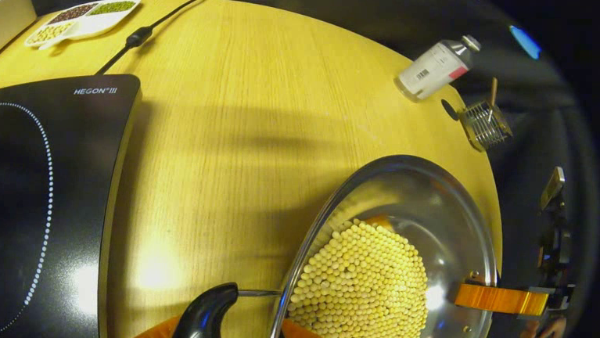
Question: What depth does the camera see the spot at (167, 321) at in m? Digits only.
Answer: 0.097

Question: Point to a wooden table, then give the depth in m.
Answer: (229, 127), 0.212 metres

